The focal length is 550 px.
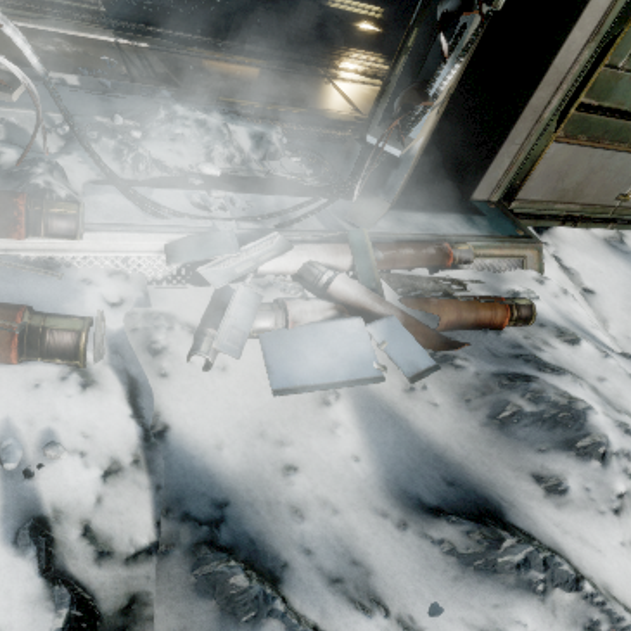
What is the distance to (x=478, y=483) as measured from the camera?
371 centimetres

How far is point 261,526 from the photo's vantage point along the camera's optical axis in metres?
3.01

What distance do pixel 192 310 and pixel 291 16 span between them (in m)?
8.62

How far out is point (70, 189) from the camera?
3.86 m

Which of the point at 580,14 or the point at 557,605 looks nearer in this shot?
the point at 557,605

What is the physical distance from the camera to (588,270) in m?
6.75

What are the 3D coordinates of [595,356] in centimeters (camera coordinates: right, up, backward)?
(227, -34, -485)

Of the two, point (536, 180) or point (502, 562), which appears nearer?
point (502, 562)

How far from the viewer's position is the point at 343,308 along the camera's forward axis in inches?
166

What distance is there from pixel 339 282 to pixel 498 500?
1862 millimetres

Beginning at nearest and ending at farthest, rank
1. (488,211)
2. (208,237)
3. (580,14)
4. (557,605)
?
(557,605)
(208,237)
(580,14)
(488,211)

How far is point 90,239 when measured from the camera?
12.3 ft

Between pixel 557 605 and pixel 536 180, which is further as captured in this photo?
pixel 536 180

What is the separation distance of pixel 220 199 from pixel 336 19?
8.18 meters

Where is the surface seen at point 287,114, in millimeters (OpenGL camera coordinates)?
(-429, 2836, -7789)

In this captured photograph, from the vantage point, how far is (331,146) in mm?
6253

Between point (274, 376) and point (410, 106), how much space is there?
282cm

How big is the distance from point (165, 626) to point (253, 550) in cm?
54

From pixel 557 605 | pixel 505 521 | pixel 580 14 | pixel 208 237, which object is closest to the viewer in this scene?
pixel 557 605

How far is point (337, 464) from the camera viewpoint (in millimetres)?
3526

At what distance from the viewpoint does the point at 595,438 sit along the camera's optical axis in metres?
3.86

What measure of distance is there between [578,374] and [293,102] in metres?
5.64

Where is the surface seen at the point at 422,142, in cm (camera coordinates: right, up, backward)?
(93, 156, -510)
